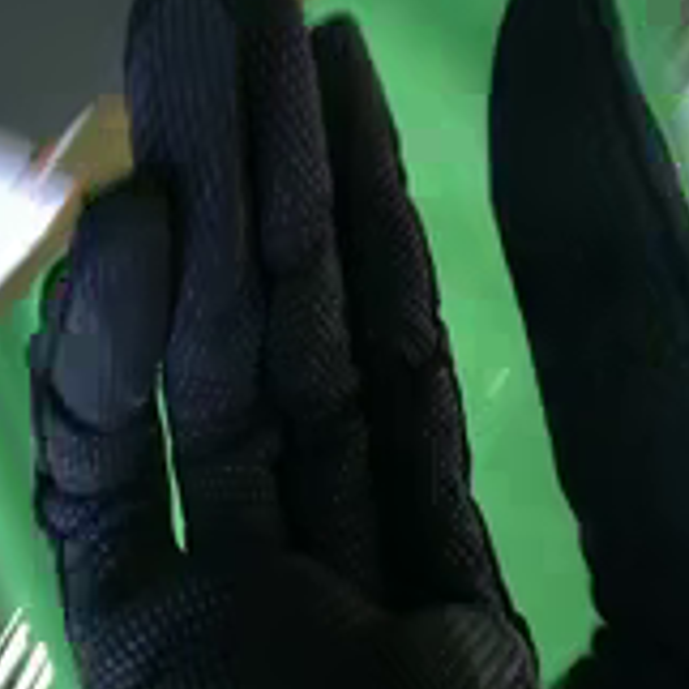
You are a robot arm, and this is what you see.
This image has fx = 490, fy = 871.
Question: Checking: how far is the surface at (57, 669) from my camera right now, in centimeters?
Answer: 123.6

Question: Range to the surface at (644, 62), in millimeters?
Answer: 1283

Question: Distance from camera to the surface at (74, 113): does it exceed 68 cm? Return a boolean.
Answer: False

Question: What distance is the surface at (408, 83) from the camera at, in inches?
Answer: 47.0

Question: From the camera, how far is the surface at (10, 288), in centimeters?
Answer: 39.0

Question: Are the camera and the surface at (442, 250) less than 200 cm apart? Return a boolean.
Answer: True

